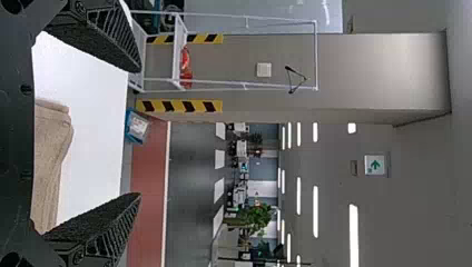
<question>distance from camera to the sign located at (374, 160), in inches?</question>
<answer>112.1</answer>
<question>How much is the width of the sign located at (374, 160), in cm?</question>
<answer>22.0</answer>
